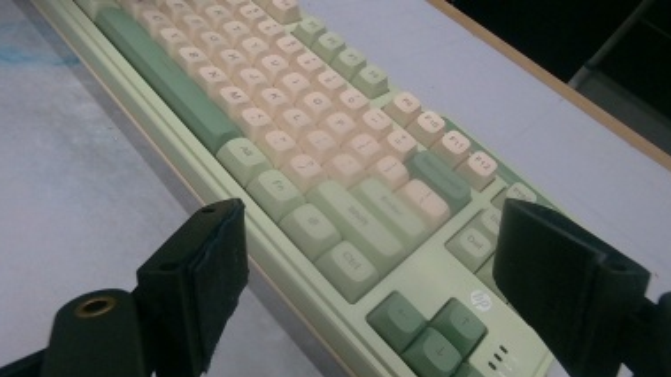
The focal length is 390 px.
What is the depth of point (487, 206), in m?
0.205
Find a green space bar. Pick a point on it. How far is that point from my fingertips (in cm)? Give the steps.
Where the fingertips would meet: at (371, 242), depth ≈ 11.2 cm
Green space bar: at (192, 105), depth ≈ 18.6 cm
Forward = object depth - fingertip depth = 18.6 - 11.2 = 7.4 cm
Right of the fingertips ≈ -8.1 cm
Down from the fingertips ≈ -6.1 cm
Total distance = sqrt(forward^2 + right^2 + down^2) = sqrt(7.4^2 + (-8.1)^2 + (-6.1)^2) = 12.6 cm
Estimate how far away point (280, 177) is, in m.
0.174
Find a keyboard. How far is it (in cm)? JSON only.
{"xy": [285, 128], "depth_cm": 19.7}
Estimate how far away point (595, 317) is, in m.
0.070
